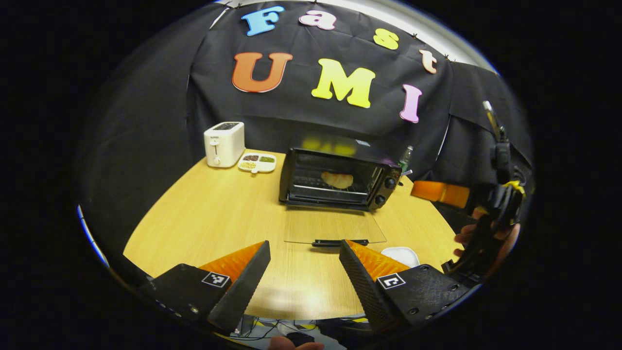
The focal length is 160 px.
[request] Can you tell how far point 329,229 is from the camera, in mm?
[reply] about 373 mm
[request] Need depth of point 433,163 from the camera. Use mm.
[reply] about 892 mm
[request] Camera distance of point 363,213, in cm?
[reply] about 44.3 cm
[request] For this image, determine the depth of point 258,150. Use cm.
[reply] about 68.3 cm
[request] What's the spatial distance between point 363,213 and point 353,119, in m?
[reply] about 0.562 m
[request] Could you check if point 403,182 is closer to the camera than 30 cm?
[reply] no
